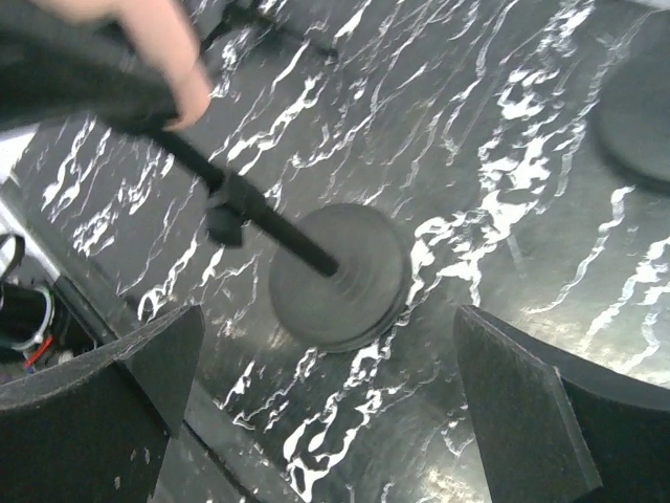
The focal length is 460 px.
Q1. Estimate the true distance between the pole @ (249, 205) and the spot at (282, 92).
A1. about 249 mm

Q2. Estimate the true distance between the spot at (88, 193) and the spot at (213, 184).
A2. about 382 mm

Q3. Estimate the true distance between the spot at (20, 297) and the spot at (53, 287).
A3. about 47 mm

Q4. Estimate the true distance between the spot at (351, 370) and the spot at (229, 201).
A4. about 163 mm

